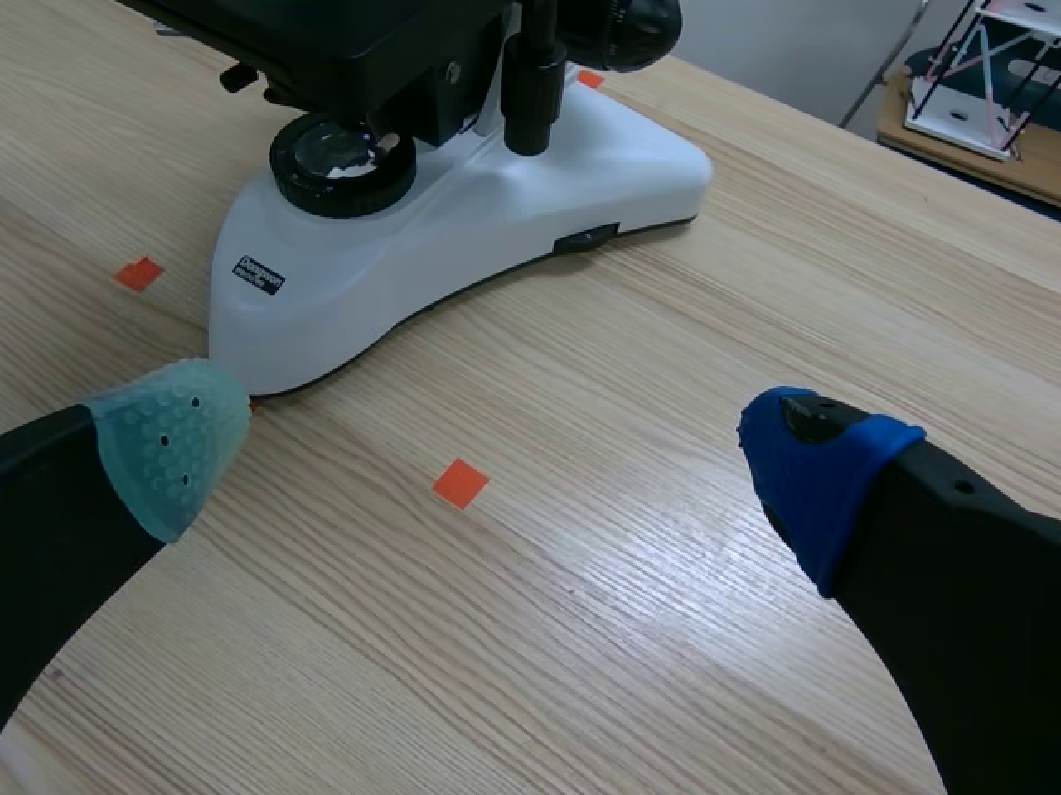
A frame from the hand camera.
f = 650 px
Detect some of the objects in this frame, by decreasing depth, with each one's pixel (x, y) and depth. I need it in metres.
1. white rack: [987, 126], 0.997 m
2. orange tape square: [136, 275], 0.351 m
3. white and black microscope: [438, 149], 0.316 m
4. orange tape square: [460, 484], 0.307 m

